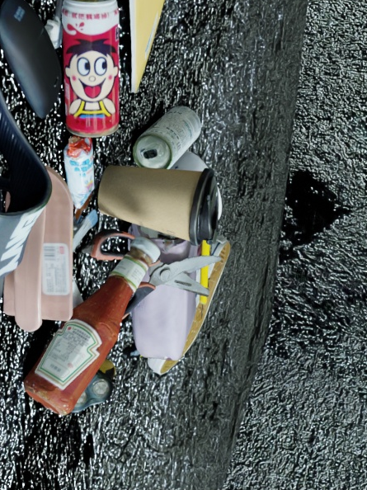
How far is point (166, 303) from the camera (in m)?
1.012
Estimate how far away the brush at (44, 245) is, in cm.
66.8
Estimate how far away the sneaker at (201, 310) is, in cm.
122.1
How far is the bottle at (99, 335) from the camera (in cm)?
80.5
